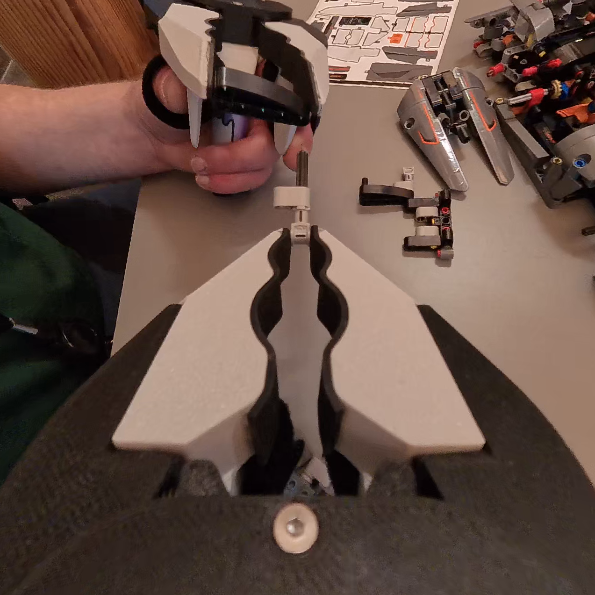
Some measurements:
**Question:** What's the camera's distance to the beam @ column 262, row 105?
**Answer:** ~0.139 m

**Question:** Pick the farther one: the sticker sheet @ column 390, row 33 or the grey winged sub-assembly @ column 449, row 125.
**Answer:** the sticker sheet

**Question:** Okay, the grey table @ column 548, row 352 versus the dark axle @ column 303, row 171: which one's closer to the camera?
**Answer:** the dark axle

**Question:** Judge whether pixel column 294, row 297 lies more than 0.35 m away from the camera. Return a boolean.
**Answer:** false

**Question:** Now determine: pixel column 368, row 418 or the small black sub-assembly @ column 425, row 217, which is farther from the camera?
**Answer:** the small black sub-assembly @ column 425, row 217

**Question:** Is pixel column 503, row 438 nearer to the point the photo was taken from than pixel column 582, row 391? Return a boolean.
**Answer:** true

